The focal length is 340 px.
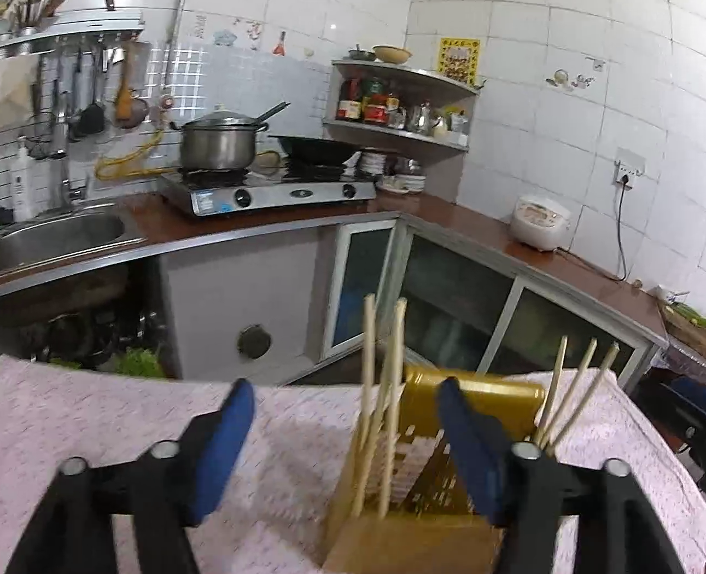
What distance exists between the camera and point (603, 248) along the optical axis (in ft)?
4.05

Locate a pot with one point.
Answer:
[219, 143]

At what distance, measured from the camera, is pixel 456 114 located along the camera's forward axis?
150.8 centimetres

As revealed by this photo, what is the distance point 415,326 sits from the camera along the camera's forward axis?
1.45 m

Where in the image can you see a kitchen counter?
[454,214]

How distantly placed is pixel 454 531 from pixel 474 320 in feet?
3.77

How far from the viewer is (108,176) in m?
0.90

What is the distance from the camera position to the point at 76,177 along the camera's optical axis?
31.72 inches

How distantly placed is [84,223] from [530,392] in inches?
43.30

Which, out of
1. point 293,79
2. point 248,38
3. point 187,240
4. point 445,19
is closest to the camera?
point 187,240

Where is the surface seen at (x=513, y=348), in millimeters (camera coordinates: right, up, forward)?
(581, -219, 1113)

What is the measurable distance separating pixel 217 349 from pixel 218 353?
19 millimetres

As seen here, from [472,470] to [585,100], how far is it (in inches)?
68.02

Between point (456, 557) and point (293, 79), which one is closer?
point (456, 557)

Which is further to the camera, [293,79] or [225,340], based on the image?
[293,79]

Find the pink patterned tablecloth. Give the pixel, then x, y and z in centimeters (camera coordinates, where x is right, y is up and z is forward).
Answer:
[71,444], at (-28.5, -15.7, 22.5)

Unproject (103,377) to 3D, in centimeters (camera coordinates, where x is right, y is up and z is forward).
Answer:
(-30.6, -10.9, 32.0)

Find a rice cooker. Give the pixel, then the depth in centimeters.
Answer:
(542, 222), 112.1 centimeters

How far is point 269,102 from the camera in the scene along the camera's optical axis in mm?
1299

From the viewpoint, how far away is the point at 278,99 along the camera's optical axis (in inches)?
52.01

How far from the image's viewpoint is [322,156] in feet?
3.83

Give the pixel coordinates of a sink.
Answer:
(50, 236)
